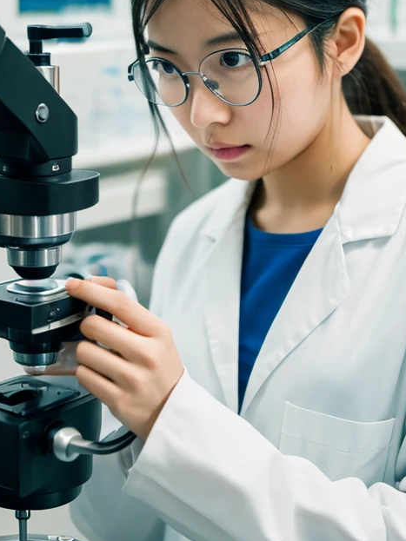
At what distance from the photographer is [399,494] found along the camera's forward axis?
0.93m

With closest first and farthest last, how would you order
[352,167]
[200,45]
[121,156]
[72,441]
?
[72,441] < [200,45] < [352,167] < [121,156]

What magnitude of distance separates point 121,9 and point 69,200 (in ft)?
4.79

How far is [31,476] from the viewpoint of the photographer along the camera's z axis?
0.67 metres

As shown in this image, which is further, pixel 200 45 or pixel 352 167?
pixel 352 167

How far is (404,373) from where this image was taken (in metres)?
1.02

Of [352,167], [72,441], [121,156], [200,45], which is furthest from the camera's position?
[121,156]

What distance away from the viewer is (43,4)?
7.05 ft

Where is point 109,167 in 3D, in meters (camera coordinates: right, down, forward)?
(-0.18, -0.20, 1.74)

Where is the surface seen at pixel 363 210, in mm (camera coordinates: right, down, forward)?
(199, -74, 1100)

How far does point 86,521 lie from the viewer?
1227 millimetres

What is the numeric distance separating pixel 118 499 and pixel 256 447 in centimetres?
41

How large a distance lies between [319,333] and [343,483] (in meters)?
0.21

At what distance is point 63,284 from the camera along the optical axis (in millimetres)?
731

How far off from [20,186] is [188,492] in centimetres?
33

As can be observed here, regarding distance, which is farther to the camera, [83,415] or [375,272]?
[375,272]

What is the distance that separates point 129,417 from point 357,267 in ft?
1.36

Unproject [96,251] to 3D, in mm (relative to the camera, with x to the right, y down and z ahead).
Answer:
(-203, -37, 1691)

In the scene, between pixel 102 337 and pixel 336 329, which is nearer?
pixel 102 337

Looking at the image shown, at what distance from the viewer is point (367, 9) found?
3.84 feet

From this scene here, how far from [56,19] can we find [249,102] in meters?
1.33

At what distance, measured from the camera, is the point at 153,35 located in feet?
3.28

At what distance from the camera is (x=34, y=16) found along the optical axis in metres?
2.11
